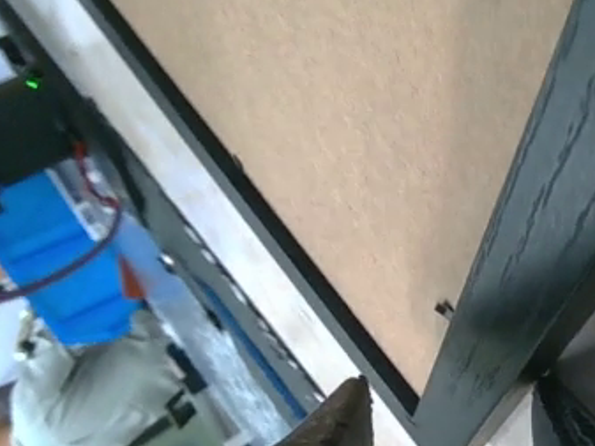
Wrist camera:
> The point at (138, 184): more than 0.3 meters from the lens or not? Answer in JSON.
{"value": true}
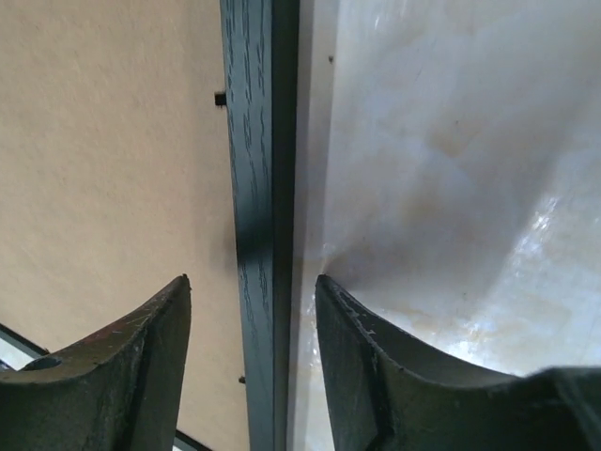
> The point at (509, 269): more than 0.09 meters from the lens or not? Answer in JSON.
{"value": true}
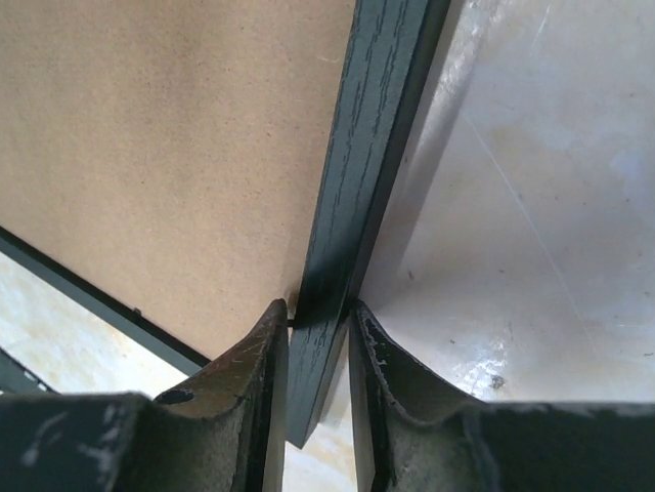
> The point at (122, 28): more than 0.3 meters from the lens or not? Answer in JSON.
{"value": false}
